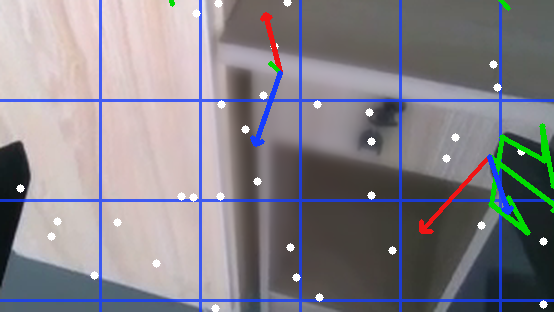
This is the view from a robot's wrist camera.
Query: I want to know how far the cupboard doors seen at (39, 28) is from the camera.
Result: approximately 61.1 cm
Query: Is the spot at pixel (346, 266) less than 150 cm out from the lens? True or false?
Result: true
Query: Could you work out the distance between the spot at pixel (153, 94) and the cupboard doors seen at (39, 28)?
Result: approximately 13.6 cm
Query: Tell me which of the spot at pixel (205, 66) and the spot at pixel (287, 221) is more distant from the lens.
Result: the spot at pixel (287, 221)
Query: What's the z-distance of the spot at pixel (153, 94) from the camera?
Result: approximately 64.4 cm
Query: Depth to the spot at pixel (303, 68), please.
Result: approximately 56.8 cm
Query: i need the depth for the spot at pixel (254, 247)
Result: approximately 94.8 cm
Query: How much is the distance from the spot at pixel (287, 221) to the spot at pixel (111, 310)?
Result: approximately 37.9 cm
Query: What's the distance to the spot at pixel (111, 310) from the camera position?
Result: approximately 107.7 cm
